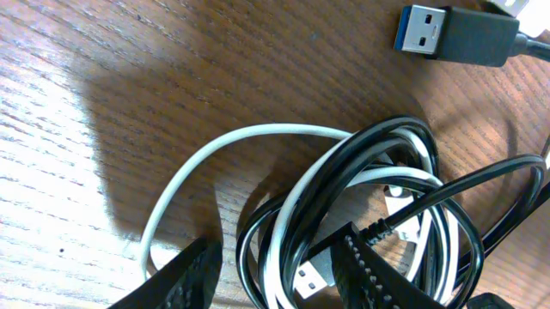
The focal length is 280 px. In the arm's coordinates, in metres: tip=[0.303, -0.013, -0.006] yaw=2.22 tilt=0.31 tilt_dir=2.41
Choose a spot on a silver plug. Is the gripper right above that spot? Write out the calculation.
Silver plug: pixel (311, 279)
Going straight down, the gripper lands at: (274, 253)
Error right in the picture ≈ 0.014 m
Error up in the picture ≈ -0.014 m
Picture right, in the arm's axes = (cos(yaw), sin(yaw)) = (cos(2.22), sin(2.22)) = (-0.605, 0.797)
Picture up, in the arm's axes = (-sin(yaw), cos(yaw)) = (-0.797, -0.605)
Move = error right · picture right + error up · picture up = 0.014 · (-0.605, 0.797) + (-0.014) · (-0.797, -0.605) = (0.003, 0.020) m
New position = tip + move = (0.303, -0.013) + (0.003, 0.020) = (0.306, 0.007) m
Distance to move = √(0.003² + 0.020²) = 0.02022 m
Lined up (within 0.02 m)? 0.02022 ≥ 0.02, so no
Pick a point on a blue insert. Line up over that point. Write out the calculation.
Blue insert: pixel (402, 26)
Going straight down, the gripper lands at: (274, 253)
Error right in the picture ≈ 0.040 m
Error up in the picture ≈ 0.071 m
Picture right, in the arm's axes = (cos(yaw), sin(yaw)) = (cos(2.22), sin(2.22)) = (-0.605, 0.797)
Picture up, in the arm's axes = (-sin(yaw), cos(yaw)) = (-0.797, -0.605)
Move = error right · picture right + error up · picture up = 0.040 · (-0.605, 0.797) + 0.071 · (-0.797, -0.605) = (-0.081, -0.011) m
New position = tip + move = (0.303, -0.013) + (-0.081, -0.011) = (0.222, -0.024) m
Distance to move = √((-0.081)² + (-0.011)²) = 0.082 m
Lined up before moving (within 0.02 m)? 0.082 ≥ 0.02, so no
